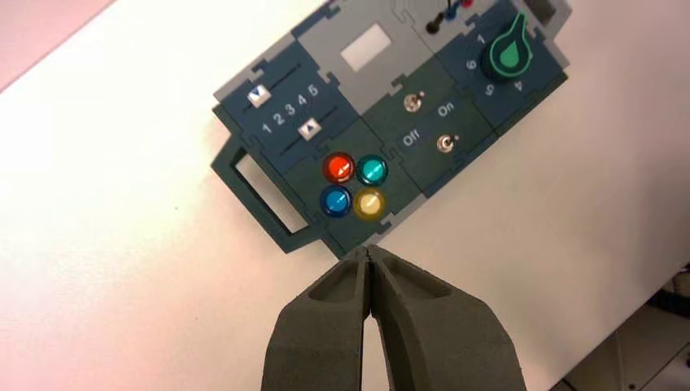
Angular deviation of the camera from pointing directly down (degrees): 5
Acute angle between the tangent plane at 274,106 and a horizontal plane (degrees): 1
